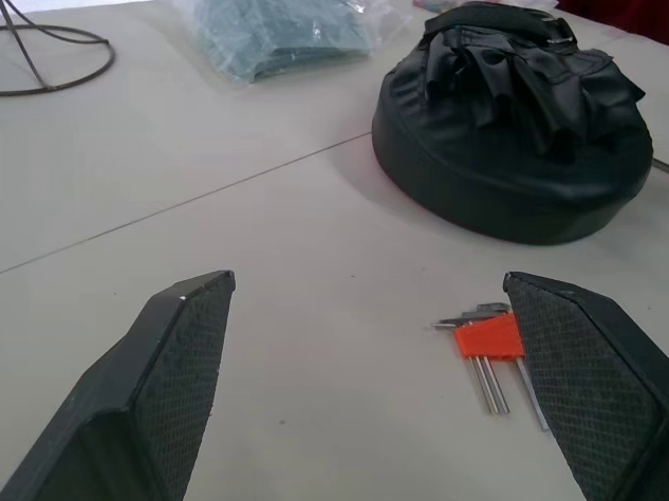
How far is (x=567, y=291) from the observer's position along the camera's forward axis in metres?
0.08

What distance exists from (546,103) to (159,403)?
0.880 feet

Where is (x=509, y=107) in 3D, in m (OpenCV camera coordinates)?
(0.108, -0.089, 0.257)

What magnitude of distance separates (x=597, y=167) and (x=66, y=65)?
44.8 cm

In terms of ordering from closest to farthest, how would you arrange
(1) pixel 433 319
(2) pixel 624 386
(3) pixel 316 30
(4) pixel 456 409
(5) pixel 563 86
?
1. (2) pixel 624 386
2. (4) pixel 456 409
3. (1) pixel 433 319
4. (5) pixel 563 86
5. (3) pixel 316 30

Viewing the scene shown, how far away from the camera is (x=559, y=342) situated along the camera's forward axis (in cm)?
7.8

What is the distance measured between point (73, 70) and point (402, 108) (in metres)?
0.31

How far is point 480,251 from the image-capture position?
0.26 metres

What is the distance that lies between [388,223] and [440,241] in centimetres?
3.5

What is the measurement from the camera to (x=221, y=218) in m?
0.26

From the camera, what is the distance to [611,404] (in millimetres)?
65

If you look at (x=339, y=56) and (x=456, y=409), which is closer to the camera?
(x=456, y=409)

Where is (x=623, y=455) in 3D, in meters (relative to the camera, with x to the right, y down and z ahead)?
(0.044, 0.031, 0.062)

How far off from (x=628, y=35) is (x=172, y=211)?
774 mm

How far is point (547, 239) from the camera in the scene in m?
0.27

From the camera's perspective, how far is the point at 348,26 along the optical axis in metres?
0.44

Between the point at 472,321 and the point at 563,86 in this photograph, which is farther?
the point at 563,86

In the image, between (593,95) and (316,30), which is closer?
(593,95)

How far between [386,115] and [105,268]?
19.9 centimetres

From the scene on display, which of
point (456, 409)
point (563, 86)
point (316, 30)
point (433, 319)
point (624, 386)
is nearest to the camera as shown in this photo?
point (624, 386)

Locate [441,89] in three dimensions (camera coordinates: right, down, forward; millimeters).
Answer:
(71, -108, 277)

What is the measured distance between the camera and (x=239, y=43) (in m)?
0.39

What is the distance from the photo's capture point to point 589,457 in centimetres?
7.0
